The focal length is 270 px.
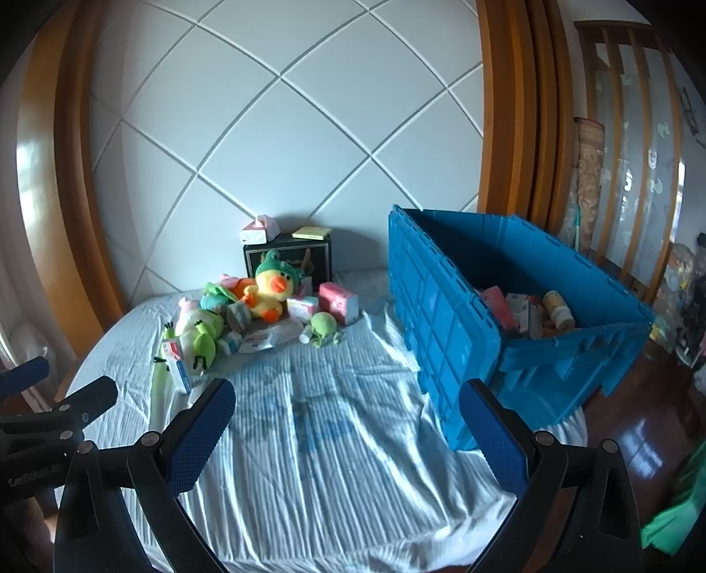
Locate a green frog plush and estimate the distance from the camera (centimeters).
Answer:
(200, 334), 56.6 centimeters

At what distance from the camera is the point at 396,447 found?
433 mm

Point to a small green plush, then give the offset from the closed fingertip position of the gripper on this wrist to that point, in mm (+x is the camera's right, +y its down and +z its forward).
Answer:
(324,326), offset (-59, 29, 566)

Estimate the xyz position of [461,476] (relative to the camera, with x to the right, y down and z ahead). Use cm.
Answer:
(19.7, 30.4, 36.7)

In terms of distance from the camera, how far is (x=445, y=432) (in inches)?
16.90

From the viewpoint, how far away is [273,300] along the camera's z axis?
72.8cm

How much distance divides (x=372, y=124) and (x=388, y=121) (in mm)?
58

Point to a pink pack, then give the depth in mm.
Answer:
(337, 302), 725 mm

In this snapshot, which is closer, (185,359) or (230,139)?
(185,359)

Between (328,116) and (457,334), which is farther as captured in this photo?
(328,116)

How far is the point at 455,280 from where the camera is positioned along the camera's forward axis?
331mm

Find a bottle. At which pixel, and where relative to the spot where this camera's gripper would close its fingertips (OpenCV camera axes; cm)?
(557, 309), offset (44.7, -1.7, 32.6)

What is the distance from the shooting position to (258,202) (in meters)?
0.844

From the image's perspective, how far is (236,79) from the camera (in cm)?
60.1

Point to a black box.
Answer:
(289, 255)

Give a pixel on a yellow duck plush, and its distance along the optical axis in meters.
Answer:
(271,288), 0.710 meters

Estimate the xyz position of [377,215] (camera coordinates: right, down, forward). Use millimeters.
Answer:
(107, -308, 952)

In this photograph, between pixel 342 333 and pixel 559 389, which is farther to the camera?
pixel 342 333

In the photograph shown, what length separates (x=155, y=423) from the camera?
0.436m

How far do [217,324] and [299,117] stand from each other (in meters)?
0.678

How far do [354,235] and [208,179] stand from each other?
0.565 metres

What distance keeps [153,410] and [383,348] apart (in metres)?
0.581

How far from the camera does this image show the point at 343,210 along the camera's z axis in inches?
36.25
